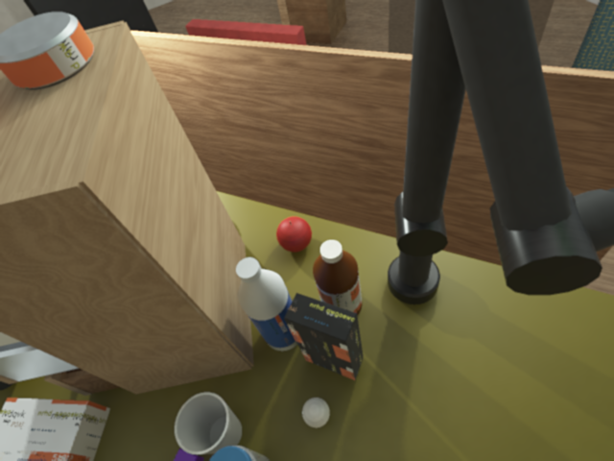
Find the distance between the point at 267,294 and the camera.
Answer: Around 513 millimeters.
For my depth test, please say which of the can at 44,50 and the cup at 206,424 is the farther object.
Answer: The cup lies farther out.
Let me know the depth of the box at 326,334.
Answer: I'd estimate 469 millimeters.
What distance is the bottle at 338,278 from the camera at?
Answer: Around 550 millimeters.
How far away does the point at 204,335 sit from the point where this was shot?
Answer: I'd say 506 millimeters.
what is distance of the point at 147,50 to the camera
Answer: Around 1123 millimeters.
